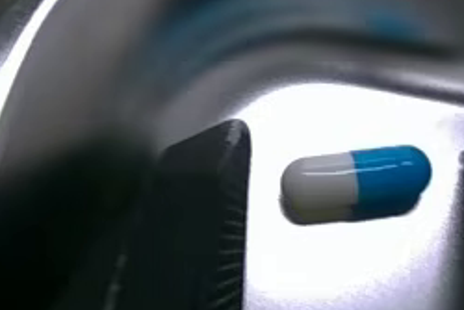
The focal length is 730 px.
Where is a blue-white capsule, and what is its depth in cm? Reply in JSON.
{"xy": [357, 180], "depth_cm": 10.4}
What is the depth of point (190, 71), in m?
0.11
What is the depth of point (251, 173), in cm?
10.6
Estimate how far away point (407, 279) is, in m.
0.10
